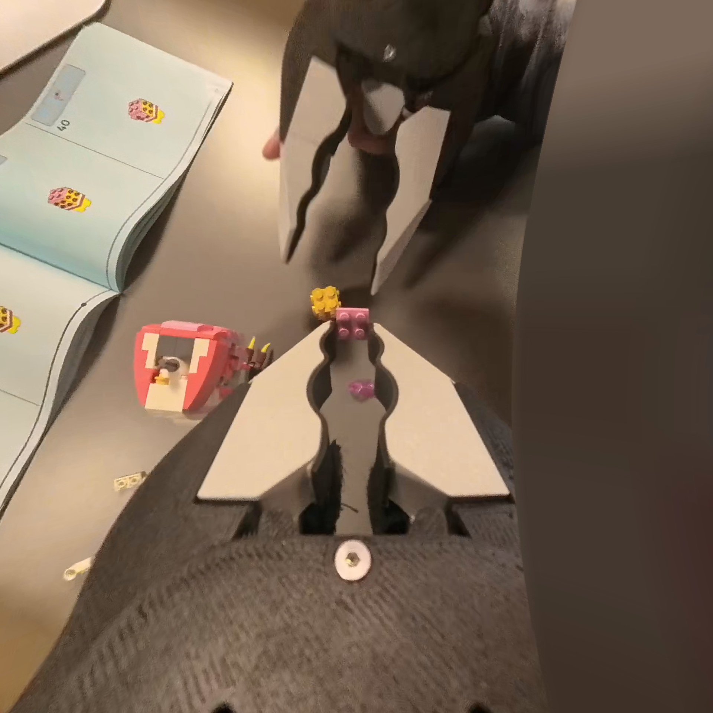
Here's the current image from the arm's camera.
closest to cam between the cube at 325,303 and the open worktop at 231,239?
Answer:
cube
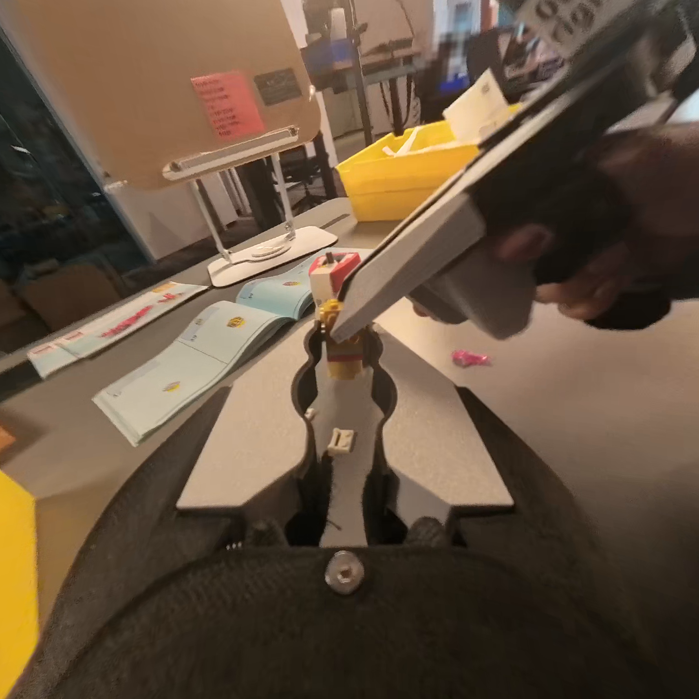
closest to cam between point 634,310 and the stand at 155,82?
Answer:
point 634,310
